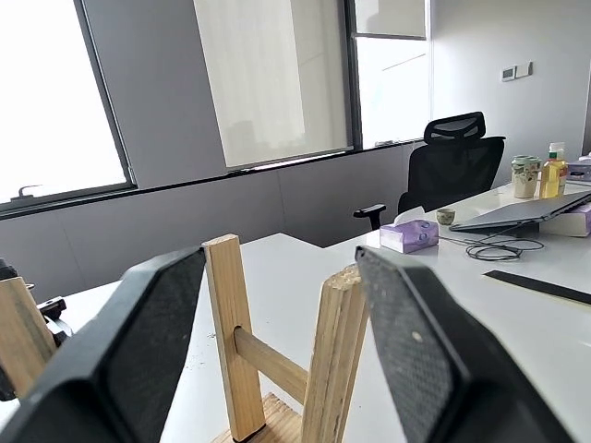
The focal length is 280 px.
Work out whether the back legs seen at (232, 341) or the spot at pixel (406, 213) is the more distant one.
The spot at pixel (406, 213).
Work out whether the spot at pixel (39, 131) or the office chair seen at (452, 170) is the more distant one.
The office chair seen at (452, 170).
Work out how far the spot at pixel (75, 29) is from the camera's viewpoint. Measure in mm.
Around 1236 mm.
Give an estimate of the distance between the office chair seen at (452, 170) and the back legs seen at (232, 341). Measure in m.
Around 1.807 m.
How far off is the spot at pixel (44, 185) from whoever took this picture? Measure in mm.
Around 1299 mm.
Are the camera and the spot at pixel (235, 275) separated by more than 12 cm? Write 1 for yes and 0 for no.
1
